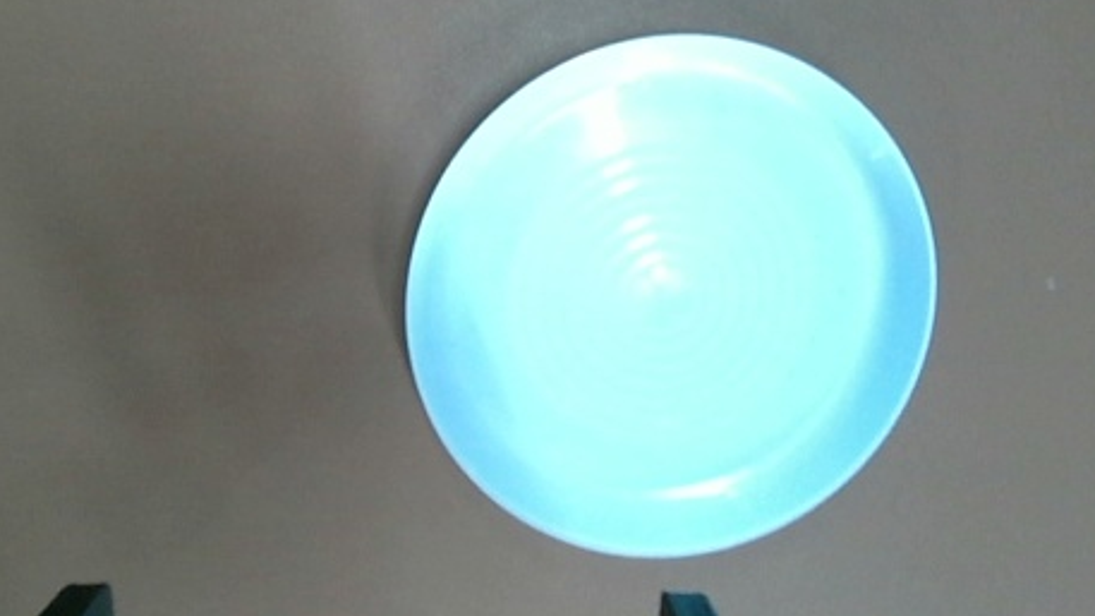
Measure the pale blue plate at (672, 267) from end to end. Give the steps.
True size ≈ 18.7 cm
Edge pixels: (408, 296), (935, 296)
Size in the image = 935 - 408 = 527 px
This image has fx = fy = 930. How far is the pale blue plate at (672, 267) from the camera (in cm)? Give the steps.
Depth = focal length * true size / size in the image = 930 * 18.7 / 527 = 33.0 cm
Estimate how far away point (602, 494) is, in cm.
34.2
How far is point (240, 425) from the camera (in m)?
0.340
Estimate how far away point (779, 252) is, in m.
0.333
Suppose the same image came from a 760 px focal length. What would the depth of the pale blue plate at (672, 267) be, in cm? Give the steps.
Depth = focal length * true size / size in the image = 760 * 18.7 / 527 = 27.0 cm
